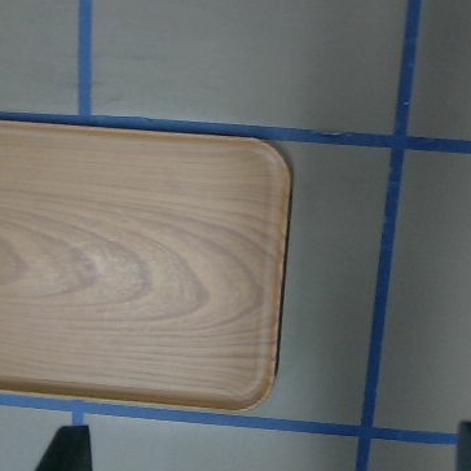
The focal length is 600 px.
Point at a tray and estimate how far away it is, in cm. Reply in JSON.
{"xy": [80, 260], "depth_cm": 48.0}
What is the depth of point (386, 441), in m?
0.50
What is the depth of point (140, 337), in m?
0.49
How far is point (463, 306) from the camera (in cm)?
47.6
